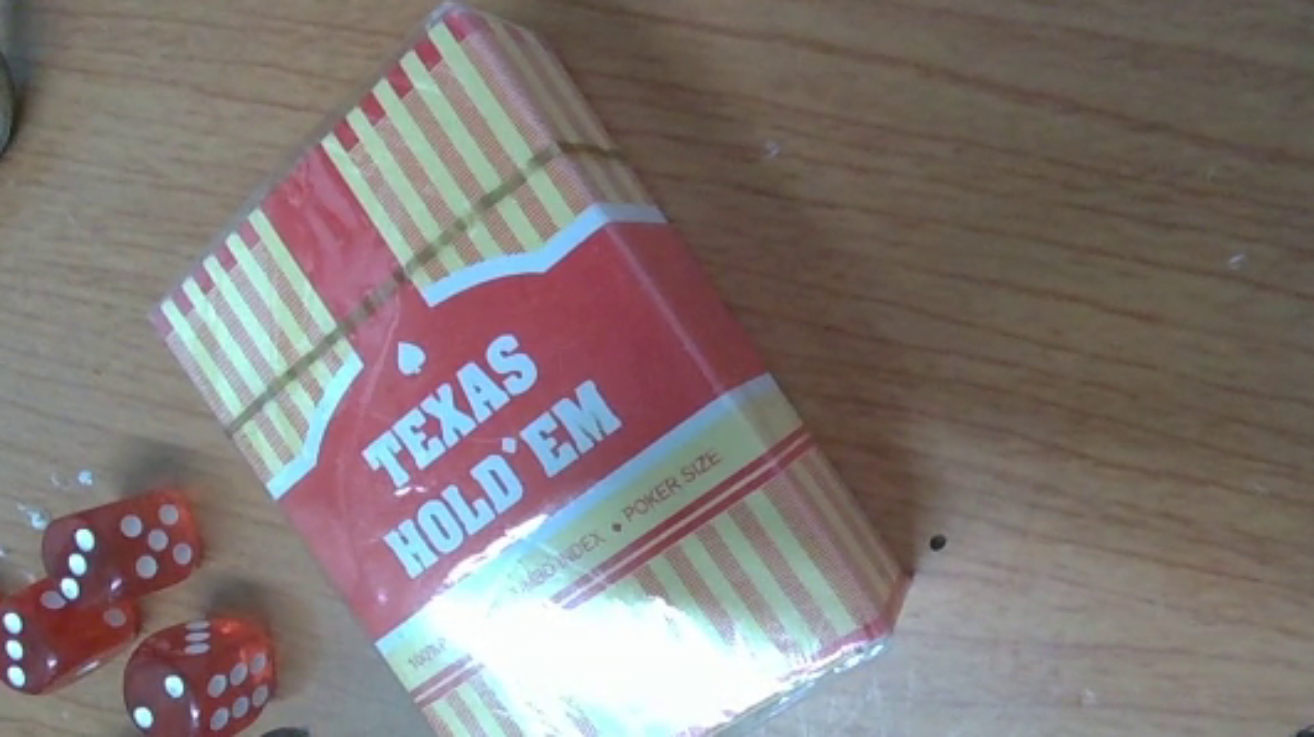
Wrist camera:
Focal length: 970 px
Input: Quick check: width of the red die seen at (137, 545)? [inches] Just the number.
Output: 0.6
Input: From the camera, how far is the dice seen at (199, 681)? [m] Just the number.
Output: 0.152
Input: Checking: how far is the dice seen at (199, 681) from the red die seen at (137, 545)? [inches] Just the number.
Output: 0.9
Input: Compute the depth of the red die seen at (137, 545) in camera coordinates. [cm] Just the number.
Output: 15.3
